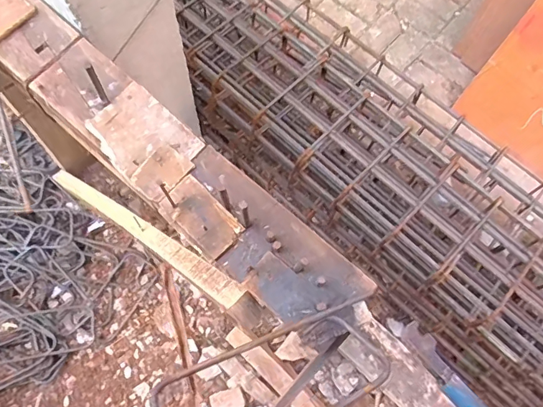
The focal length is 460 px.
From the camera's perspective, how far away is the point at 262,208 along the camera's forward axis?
650mm

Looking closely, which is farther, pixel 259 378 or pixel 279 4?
pixel 279 4

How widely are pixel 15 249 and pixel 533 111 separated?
167.8 cm

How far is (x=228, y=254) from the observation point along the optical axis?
62.8 cm

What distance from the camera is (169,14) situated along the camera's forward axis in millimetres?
887

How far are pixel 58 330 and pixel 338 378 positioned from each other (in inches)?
32.39

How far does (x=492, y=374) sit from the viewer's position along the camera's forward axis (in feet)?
3.635

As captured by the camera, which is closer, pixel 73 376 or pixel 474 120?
pixel 73 376

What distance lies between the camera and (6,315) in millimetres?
1288

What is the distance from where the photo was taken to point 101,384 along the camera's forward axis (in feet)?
4.171

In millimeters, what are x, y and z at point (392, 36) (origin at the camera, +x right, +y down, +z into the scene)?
(510, -704, 1931)

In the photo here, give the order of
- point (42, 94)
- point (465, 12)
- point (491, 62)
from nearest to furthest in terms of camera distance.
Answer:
1. point (42, 94)
2. point (491, 62)
3. point (465, 12)

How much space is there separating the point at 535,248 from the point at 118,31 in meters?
1.016

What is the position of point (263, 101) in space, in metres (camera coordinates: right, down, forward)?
(-0.024, -0.287, 1.284)

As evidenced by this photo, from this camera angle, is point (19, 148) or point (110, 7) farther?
point (19, 148)

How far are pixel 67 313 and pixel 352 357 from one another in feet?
2.753

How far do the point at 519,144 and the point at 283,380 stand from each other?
1.179 meters

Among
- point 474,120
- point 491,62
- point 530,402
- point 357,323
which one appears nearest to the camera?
point 357,323

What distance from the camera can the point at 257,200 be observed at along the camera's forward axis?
0.653m

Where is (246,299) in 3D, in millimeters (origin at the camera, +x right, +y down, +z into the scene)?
(-35, 135, 644)

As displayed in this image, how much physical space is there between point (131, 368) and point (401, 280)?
0.787 metres

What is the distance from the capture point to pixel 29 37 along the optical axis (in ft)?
2.374

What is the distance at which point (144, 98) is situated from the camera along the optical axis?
692 millimetres
